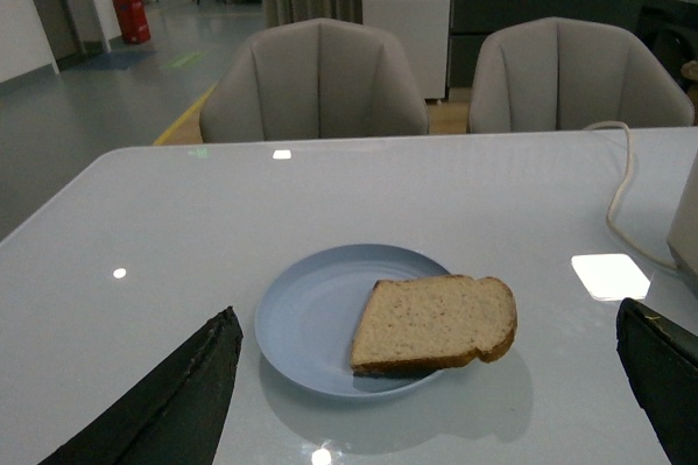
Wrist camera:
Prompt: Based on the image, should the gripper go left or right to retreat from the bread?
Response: left

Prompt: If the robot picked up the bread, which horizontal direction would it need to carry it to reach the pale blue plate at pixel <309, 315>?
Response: left

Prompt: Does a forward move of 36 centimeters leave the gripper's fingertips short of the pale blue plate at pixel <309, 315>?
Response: no

